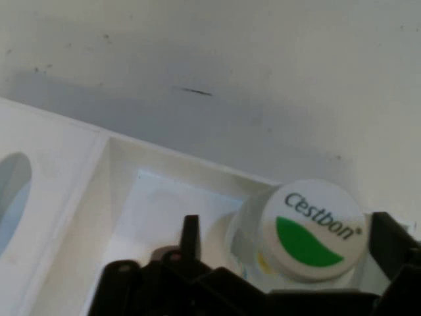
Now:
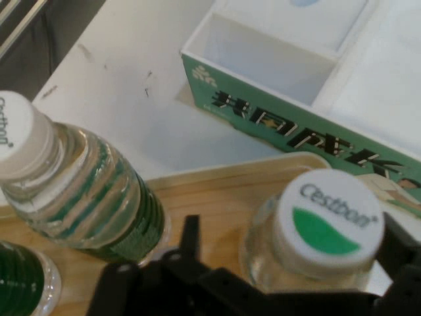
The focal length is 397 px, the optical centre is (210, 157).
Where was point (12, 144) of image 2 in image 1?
out of view
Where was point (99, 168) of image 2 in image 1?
out of view
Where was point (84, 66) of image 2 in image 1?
out of view
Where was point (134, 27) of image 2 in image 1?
out of view
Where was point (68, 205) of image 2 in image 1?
out of view
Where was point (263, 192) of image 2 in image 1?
out of view
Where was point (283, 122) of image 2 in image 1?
out of view
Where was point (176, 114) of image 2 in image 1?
out of view
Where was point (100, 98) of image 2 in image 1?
out of view
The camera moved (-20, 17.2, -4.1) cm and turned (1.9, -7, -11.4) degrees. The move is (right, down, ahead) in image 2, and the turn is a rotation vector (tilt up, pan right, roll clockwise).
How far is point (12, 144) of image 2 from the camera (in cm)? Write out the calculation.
In image 1: out of view, so can't triangulate
Estimated depth: about 15.0 cm
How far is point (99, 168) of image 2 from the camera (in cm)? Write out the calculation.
In image 1: out of view, so can't triangulate
Estimated depth: about 19.2 cm
